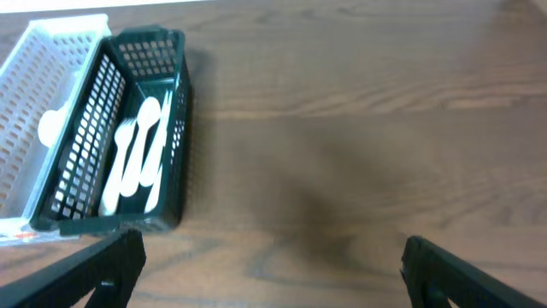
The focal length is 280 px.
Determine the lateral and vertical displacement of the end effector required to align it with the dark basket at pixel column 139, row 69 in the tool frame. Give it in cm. left by 21.7 centimetres, then up by 0.8 centimetres
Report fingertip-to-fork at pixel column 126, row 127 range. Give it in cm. 38.4 centimetres
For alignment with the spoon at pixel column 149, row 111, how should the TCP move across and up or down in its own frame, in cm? left by 18.8 centimetres, then down by 4.7 centimetres
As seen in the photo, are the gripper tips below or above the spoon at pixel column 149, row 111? below
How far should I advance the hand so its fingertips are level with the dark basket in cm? 39.2 centimetres
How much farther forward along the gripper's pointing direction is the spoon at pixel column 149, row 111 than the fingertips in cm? 33.5 centimetres
